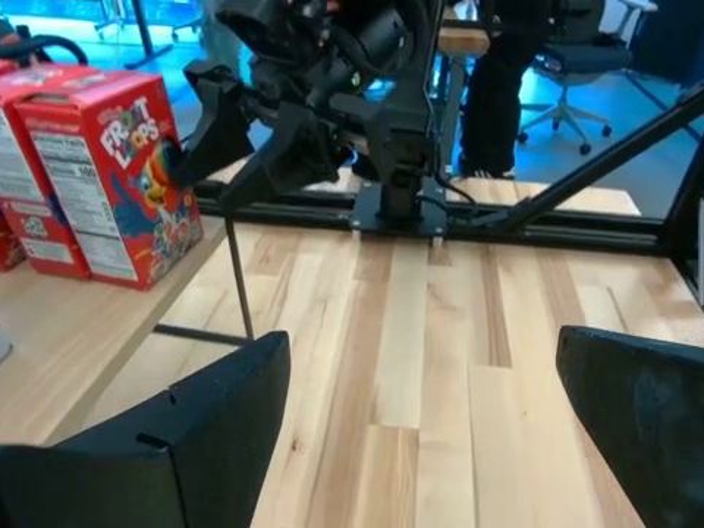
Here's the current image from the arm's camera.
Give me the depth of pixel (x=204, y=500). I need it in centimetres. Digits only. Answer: 6.8
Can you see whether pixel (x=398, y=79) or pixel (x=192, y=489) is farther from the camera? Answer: pixel (x=398, y=79)
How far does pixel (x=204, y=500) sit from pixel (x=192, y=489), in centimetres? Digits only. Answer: 0.4
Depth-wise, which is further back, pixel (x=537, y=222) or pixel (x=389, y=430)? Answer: pixel (x=537, y=222)
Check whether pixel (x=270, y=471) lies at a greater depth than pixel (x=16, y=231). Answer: Yes.
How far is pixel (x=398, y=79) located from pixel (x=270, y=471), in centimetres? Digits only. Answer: 33.3
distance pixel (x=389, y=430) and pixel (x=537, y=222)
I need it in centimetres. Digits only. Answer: 39.9
